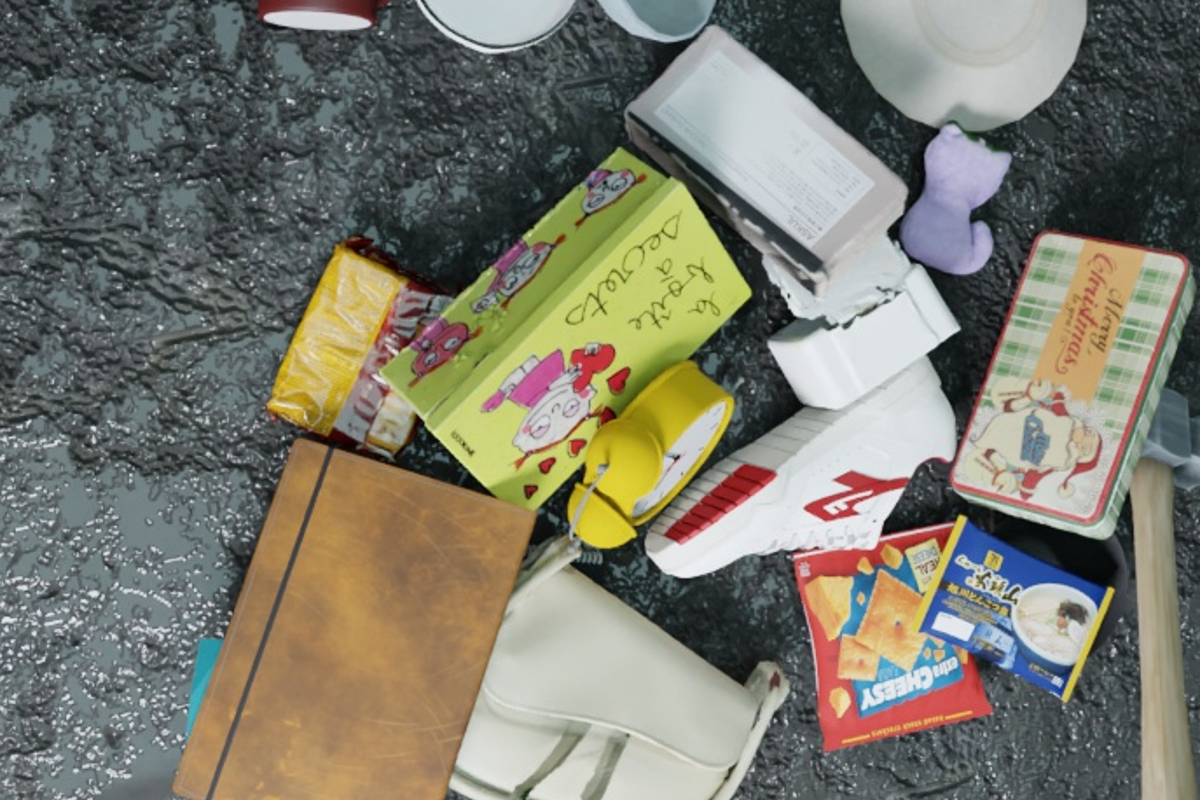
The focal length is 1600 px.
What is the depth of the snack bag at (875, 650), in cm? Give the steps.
Edge pixels: (882, 537), (924, 730)
True size ≈ 14.3 cm
Size in pixels = sqrt((924 - 882)^2 + (730 - 537)^2) = 198 px
Depth = focal length * true size / size in pixels = 1600 * 14.3 / 198 = 115.6 cm
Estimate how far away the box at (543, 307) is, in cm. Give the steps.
Edge pixels: (446, 450), (702, 211)
True size ≈ 22.6 cm
Size in pixels = sqrt((702 - 446)^2 + (450 - 211)^2) = 350 px
Depth = focal length * true size / size in pixels = 1600 * 22.6 / 350 = 103.3 cm
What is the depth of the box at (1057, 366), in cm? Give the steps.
Edge pixels: (1119, 242), (1023, 518)
True size ≈ 20.4 cm
Size in pixels = sqrt((1119 - 1023)^2 + (518 - 242)^2) = 292 px
Depth = focal length * true size / size in pixels = 1600 * 20.4 / 292 = 111.8 cm
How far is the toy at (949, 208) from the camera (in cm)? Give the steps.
Edge pixels: (979, 139), (935, 270)
True size ≈ 9.8 cm
Size in pixels = sqrt((979 - 935)^2 + (270 - 139)^2) = 138 px
Depth = focal length * true size / size in pixels = 1600 * 9.8 / 138 = 113.6 cm
